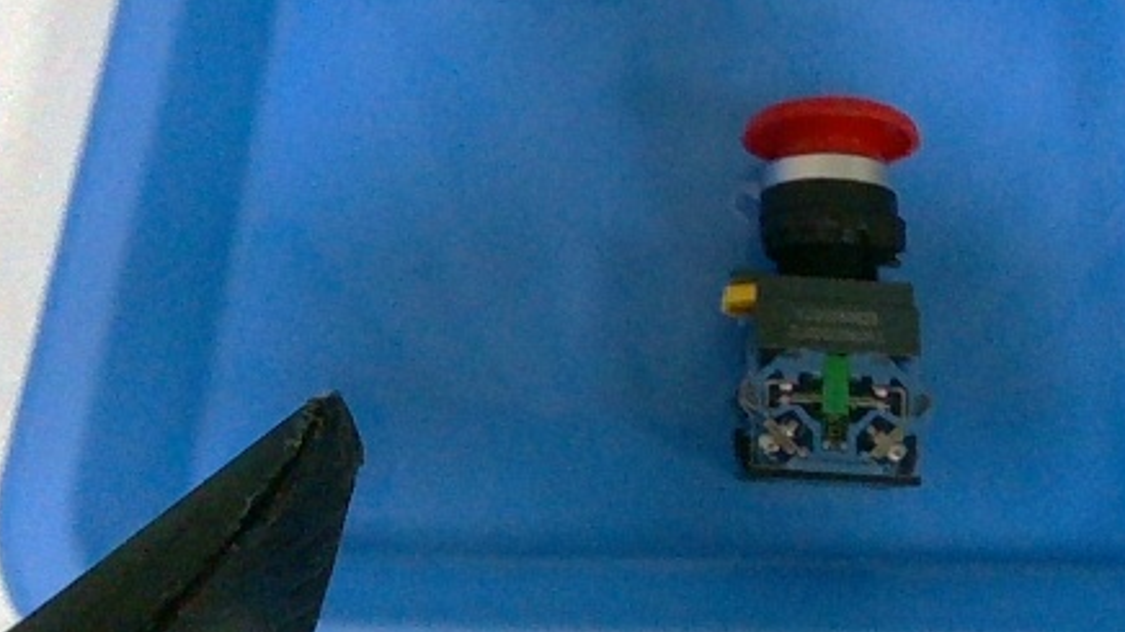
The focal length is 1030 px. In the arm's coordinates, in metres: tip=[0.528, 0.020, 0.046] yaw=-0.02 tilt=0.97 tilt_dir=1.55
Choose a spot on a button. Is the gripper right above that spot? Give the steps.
Button: at (834, 295)
Going straight down, the gripper lands at: (685, 550)
Offset right in the picture ≈ 0.027 m
Offset up in the picture ≈ 0.045 m
Picture right, in the arm's axes = (cos(yaw), sin(yaw)) = (cos(-0.02), sin(-0.02)) = (1.000, -0.020)
Picture up, in the arm's axes = (-sin(yaw), cos(yaw)) = (0.020, 1.000)
Move = offset right × picture right + offset up × picture up = 0.027 × (1.000, -0.020) + 0.045 × (0.020, 1.000) = (0.028, 0.044) m
Target = tip + move = (0.528, 0.020) + (0.028, 0.044) = (0.556, 0.064) m
Distance to move = √(0.028² + 0.044²) = 0.052 m
Lined up (within 0.02 m)? 0.052 ≥ 0.02, so no
